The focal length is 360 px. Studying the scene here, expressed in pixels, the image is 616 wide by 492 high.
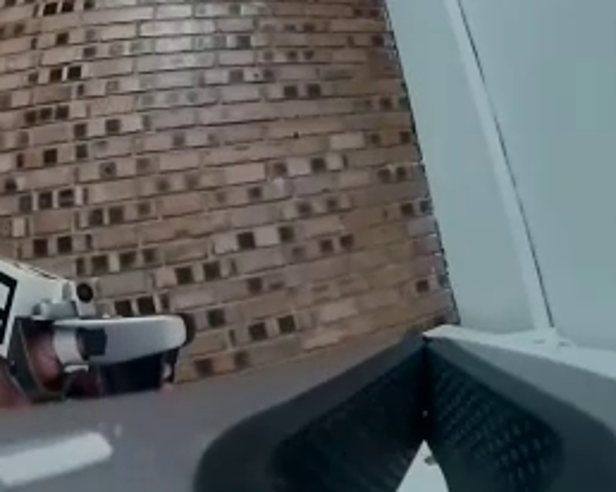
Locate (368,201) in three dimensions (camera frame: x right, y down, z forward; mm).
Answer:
(173, -126, 1047)

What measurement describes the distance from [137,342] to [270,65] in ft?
3.185

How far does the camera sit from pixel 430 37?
0.849 metres

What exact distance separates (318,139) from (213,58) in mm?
400

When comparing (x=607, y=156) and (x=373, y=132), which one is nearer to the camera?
(x=607, y=156)

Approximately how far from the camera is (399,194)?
1058 millimetres

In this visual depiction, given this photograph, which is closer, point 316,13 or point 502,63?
point 502,63

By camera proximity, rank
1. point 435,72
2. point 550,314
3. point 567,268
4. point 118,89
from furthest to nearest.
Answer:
point 118,89, point 435,72, point 550,314, point 567,268

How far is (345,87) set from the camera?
105.5 centimetres

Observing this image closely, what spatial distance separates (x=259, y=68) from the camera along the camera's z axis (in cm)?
102.6

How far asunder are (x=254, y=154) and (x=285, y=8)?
50.6 cm

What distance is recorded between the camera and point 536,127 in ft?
1.848

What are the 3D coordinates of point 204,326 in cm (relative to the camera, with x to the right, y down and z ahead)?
(-26.9, 20.7, 98.8)

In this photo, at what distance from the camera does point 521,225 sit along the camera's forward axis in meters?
0.660

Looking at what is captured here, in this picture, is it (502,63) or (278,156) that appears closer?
(502,63)

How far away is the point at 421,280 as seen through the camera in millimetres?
1055

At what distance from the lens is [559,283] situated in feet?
1.973

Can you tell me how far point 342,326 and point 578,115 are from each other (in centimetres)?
79.6

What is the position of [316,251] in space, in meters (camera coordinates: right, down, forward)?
(0.022, 0.017, 1.025)

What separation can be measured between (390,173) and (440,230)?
0.235 m

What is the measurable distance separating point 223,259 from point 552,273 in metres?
0.796

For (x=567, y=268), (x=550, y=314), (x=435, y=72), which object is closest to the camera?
(x=567, y=268)

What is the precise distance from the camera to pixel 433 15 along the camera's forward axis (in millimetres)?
808
